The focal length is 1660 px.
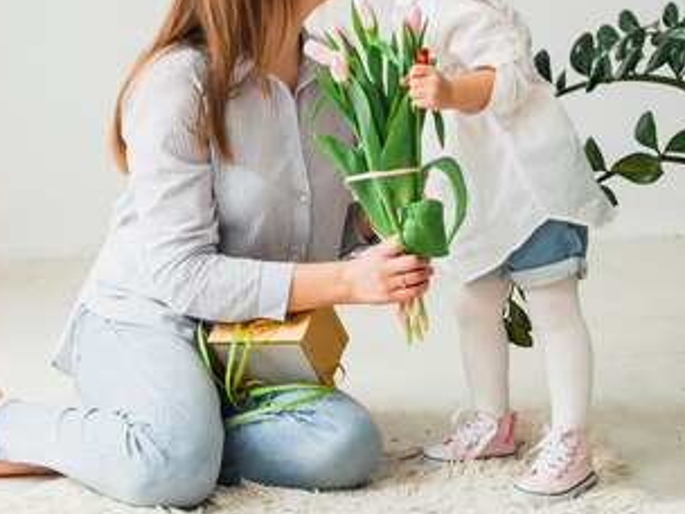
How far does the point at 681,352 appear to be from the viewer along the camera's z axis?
3268 millimetres

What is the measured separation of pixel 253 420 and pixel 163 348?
0.17 m

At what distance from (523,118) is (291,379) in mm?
505

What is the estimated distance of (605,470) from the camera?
246 centimetres

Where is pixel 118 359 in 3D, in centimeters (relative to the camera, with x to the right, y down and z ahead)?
(-32, 15, 237)

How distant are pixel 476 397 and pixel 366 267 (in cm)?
39

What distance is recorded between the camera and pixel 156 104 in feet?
7.81

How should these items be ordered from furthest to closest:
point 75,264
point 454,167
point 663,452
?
point 75,264 > point 663,452 > point 454,167

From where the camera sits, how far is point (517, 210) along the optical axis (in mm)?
2382

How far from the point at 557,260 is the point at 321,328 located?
0.35 metres

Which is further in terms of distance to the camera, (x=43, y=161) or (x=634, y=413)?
(x=43, y=161)

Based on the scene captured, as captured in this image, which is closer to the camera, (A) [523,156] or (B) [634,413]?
(A) [523,156]

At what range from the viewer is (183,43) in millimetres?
2429

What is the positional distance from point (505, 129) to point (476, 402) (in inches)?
17.0

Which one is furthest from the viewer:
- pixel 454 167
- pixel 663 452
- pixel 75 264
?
pixel 75 264

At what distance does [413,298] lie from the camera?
7.45 feet

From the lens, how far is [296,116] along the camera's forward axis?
96.9 inches

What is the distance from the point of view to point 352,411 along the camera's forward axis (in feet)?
7.80

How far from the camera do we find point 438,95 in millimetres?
2171

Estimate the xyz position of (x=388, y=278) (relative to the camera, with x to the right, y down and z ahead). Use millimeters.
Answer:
(62, 29, 2238)

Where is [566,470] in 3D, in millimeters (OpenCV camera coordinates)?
(311, 295, 2345)

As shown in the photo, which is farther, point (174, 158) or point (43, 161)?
point (43, 161)

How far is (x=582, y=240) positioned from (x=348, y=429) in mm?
444
